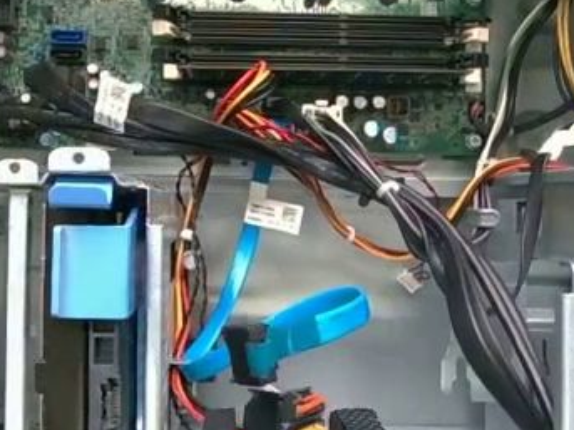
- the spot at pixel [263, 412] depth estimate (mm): 170
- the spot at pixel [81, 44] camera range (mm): 311
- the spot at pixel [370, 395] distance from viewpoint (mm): 350
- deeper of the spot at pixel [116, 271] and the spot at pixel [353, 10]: spot at pixel [353, 10]
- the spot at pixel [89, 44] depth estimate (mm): 318
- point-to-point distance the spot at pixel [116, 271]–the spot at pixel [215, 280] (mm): 155
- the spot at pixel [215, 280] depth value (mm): 338
